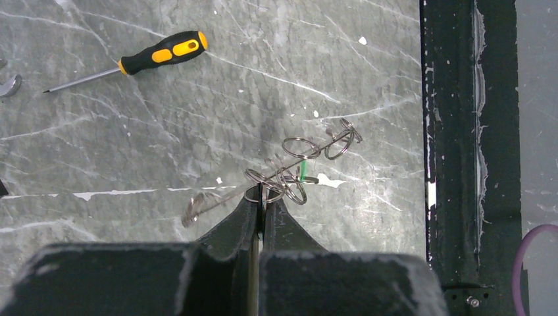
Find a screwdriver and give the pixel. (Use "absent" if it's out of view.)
(161, 53)
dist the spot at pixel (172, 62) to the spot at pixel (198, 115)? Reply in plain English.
It's about 2.6 in.
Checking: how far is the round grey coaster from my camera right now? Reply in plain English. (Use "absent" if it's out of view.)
absent
